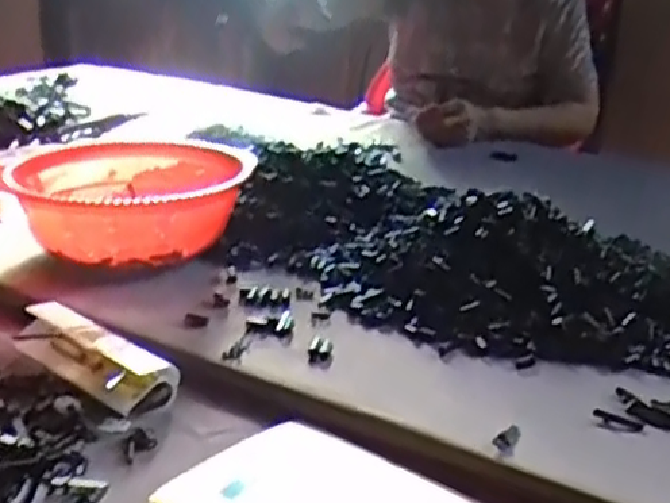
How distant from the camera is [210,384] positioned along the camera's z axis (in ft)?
2.18

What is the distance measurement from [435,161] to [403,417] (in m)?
0.87

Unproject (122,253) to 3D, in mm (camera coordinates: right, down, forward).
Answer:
(-199, 2, 817)

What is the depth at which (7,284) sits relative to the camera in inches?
32.10

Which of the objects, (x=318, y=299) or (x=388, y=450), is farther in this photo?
(x=318, y=299)

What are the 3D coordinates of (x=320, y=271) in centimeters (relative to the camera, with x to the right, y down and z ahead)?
(-1.4, 2.0, 87.1)

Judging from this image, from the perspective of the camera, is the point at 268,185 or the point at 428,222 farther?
the point at 268,185

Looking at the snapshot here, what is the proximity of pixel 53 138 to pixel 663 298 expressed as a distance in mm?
964

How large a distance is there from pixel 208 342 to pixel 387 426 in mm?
182

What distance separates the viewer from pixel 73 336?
67.4 cm

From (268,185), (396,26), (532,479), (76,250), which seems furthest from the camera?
(396,26)

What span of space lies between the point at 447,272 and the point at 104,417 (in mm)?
321

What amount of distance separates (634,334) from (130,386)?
1.372 feet

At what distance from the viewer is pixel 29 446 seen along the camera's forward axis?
0.57m

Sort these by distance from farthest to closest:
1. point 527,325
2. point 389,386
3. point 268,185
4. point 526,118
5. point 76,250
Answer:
point 526,118 → point 268,185 → point 76,250 → point 527,325 → point 389,386

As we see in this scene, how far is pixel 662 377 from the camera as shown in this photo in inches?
26.78

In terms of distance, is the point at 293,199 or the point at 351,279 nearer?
the point at 351,279

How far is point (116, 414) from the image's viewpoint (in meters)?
0.63

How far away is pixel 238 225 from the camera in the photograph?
971 mm

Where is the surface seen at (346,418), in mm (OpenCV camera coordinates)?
(8, 120, 628)

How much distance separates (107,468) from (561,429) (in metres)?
0.31

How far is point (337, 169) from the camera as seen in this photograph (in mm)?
1042

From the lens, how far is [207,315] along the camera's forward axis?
30.04 inches
